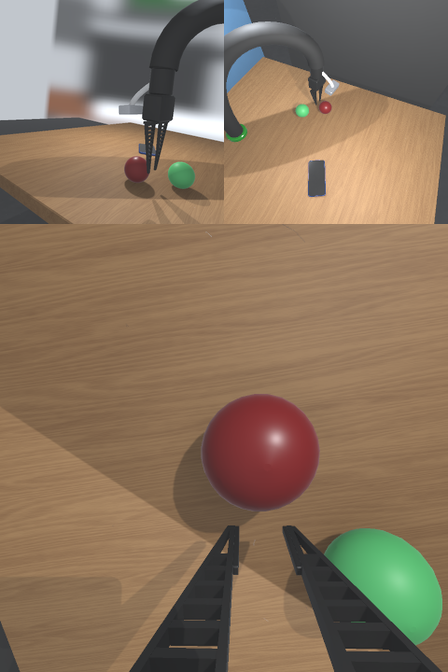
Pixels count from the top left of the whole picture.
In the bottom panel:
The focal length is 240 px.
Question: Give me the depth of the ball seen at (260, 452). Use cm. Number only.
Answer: 10.6

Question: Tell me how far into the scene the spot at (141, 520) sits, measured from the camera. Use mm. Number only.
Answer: 186

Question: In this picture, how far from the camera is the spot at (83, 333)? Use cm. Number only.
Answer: 16.3

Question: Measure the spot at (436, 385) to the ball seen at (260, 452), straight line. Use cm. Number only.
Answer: 14.9

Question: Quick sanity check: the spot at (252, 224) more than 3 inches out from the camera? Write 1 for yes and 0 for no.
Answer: 1

